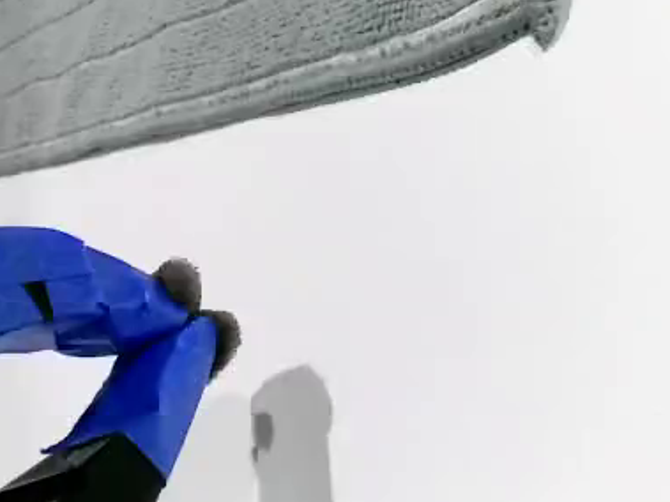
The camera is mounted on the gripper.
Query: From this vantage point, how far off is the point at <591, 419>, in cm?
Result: 11.2
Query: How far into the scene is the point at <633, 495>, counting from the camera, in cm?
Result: 10.6
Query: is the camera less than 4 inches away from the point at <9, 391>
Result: No
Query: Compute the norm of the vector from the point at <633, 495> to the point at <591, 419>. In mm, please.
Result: 11
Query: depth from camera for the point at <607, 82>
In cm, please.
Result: 12.3
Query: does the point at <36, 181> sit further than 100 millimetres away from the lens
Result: Yes
